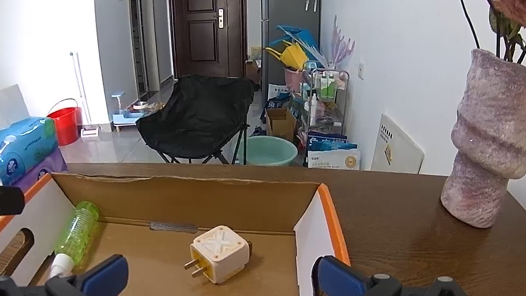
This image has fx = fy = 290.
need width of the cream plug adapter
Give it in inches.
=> 2.1 inches.
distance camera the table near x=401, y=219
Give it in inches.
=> 13.4 inches.
